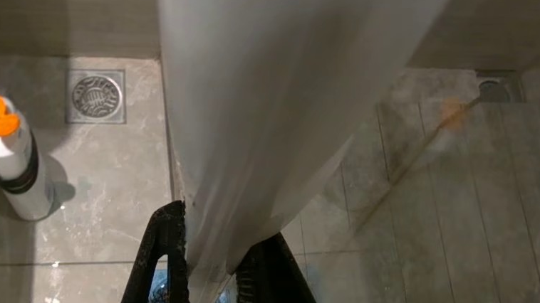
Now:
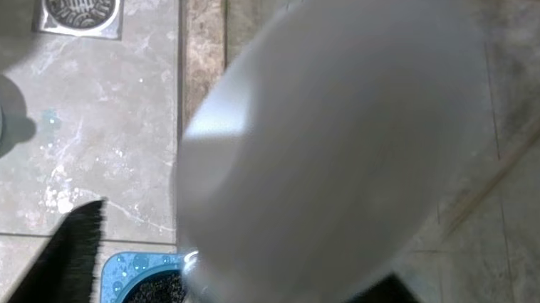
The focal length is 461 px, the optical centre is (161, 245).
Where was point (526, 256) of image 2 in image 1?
[410, 249]
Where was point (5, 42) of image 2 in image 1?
[47, 132]
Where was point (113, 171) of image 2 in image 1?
[130, 215]
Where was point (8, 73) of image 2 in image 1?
[52, 154]
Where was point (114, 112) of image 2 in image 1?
[125, 174]
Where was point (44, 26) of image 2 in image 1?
[73, 118]
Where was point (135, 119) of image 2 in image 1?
[140, 178]
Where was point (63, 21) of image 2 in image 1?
[85, 113]
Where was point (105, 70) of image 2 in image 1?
[117, 146]
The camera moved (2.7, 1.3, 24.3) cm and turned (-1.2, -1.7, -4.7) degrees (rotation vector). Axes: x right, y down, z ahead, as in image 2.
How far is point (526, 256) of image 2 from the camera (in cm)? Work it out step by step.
Same point in image 1: (410, 249)
Lens distortion: too large to triangulate
Estimated depth ≈ 51.4 cm
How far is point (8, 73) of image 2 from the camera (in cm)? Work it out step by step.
Same point in image 1: (52, 154)
Lens distortion: small
Without the rotation = (52, 154) rotated by (1.2, 1.7, 4.7) degrees = (74, 136)
Disparity in x = 74 − 8 = 66 px
Pixels from centre = 74 − 161 = -87 px
Depth = (focal length × move right − pixels from centre × move ahead) ÷ disparity = (461 × 2.7 − (-87) × 24.3) ÷ 66 = (1244.7 − (-2114.1)) ÷ 66 = 3358.8 ÷ 66 = 50.9 cm
